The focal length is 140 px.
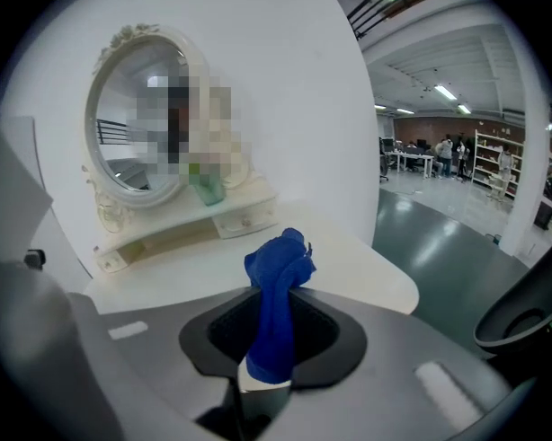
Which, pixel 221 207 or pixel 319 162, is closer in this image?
pixel 221 207

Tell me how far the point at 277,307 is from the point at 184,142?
1.569ft

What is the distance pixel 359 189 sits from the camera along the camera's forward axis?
53.6 cm

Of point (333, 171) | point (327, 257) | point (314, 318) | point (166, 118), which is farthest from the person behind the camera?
point (333, 171)

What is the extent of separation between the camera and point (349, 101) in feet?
1.21

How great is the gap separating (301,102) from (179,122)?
1.263 feet

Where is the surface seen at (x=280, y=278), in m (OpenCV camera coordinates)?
(0.003, 0.046, 0.102)

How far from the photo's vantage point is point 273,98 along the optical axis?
0.32 meters

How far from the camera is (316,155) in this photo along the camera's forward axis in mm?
427

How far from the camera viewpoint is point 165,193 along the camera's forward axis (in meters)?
0.35

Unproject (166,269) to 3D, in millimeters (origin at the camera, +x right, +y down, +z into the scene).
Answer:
(-279, 127, 280)

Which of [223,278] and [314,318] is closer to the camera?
[314,318]

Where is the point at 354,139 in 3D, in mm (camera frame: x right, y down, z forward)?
(305, -313, 436)

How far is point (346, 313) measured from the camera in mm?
62

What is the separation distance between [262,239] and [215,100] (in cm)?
40.3

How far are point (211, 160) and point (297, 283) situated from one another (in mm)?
336

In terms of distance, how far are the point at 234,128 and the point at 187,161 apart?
0.16 m

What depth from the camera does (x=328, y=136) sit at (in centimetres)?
40.8

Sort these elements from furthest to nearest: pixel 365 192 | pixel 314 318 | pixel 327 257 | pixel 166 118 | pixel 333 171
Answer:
1. pixel 365 192
2. pixel 333 171
3. pixel 166 118
4. pixel 327 257
5. pixel 314 318

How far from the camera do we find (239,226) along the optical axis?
336mm

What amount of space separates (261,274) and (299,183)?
15.97 inches

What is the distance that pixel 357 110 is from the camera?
0.39 m

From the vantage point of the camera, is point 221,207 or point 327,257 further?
point 221,207
